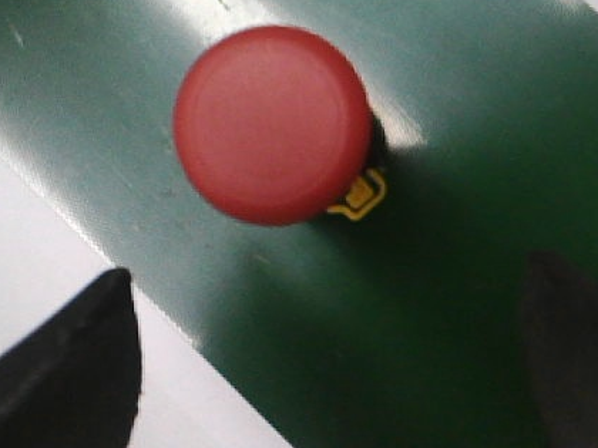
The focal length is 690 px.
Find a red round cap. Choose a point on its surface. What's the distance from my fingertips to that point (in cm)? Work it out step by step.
Where the fingertips would meet: pixel (336, 315), depth: about 11.7 cm
Red round cap: pixel (272, 115), depth: about 11.5 cm
Forward = object depth - fingertip depth = 11.5 - 11.7 = -0.2 cm
Right of the fingertips: about -1.1 cm
Down from the fingertips: about -3.4 cm
Straight-line distance = sqrt(forward^2 + right^2 + down^2) = sqrt((-0.2)^2 + (-1.1)^2 + (-3.4)^2) = 3.6 cm
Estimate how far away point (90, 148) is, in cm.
20.5
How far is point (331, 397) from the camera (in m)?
0.19
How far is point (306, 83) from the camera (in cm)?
11.5
